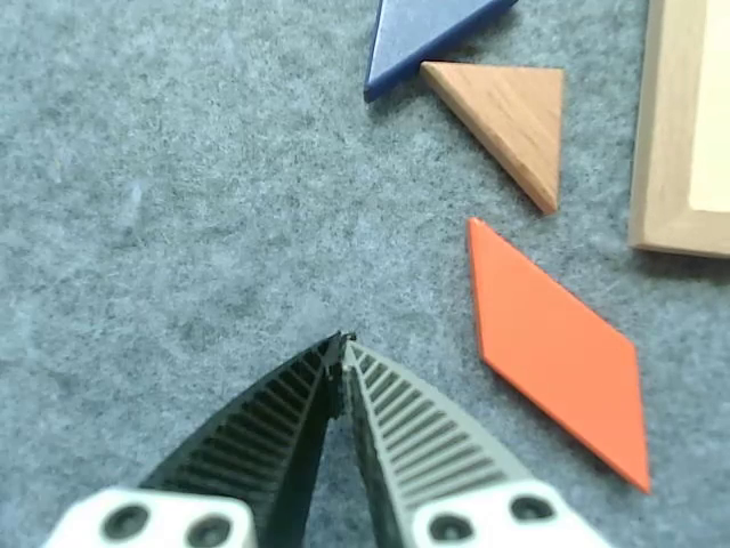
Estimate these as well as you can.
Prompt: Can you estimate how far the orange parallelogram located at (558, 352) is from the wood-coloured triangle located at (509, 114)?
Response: 57 mm

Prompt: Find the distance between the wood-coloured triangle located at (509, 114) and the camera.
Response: 124 mm

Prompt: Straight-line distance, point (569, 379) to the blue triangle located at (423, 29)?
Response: 90 mm

